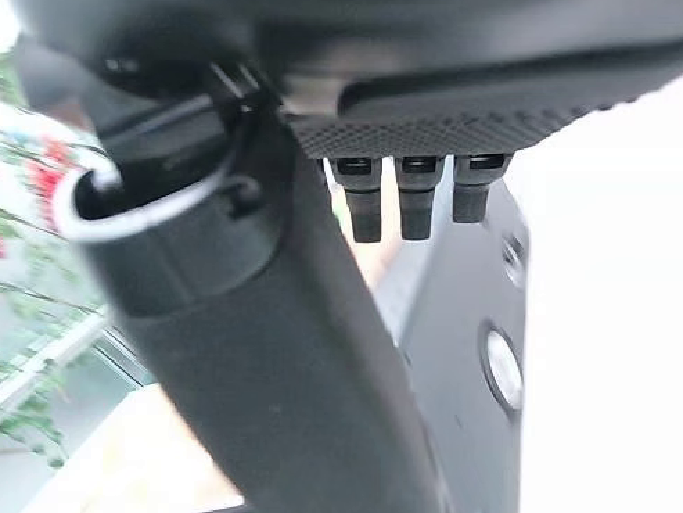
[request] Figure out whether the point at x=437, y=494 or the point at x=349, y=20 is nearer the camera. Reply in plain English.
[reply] Weighing the point at x=349, y=20 against the point at x=437, y=494 for camera distance, the nearer is the point at x=349, y=20.
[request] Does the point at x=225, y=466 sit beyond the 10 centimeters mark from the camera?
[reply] No.
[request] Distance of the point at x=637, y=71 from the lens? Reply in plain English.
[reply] From the lens, the point at x=637, y=71 is about 4.9 centimeters away.
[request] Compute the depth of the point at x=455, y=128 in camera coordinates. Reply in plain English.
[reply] The point at x=455, y=128 has a depth from the camera of 7.3 centimeters.
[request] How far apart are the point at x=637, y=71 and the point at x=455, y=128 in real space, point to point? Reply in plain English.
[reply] The point at x=455, y=128 lies at a distance from the point at x=637, y=71 of about 2.9 centimeters.
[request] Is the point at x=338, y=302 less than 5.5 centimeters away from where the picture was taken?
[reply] No.
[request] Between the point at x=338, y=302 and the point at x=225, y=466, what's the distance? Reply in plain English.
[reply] The point at x=338, y=302 and the point at x=225, y=466 are 3.9 centimeters apart.
